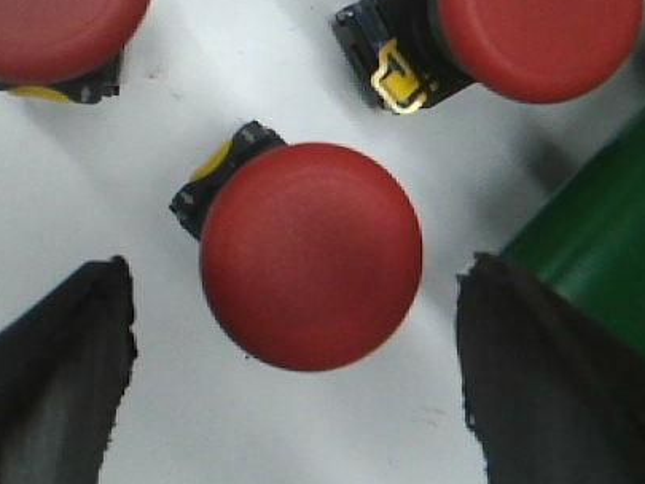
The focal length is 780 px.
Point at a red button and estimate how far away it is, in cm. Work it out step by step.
Pixel: (311, 253)
Edges: (223, 327), (379, 166)
Size in the image = sqrt((379 - 223)^2 + (327 - 166)^2) = 224 px
Actual size: about 3.7 cm
Depth = focal length * actual size / size in the image = 780 * 3.7 / 224 = 12.9 cm
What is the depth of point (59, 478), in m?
0.091
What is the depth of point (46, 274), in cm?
19.2
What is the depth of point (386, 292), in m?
0.131
